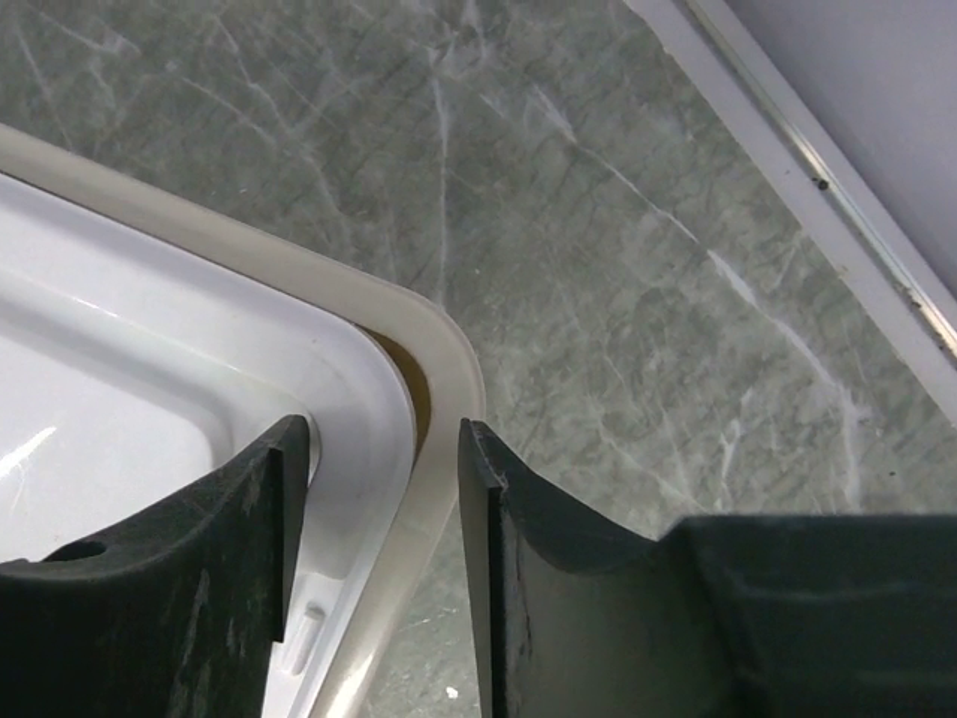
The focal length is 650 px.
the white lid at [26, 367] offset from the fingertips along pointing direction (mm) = 10
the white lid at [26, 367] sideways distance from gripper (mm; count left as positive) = 82
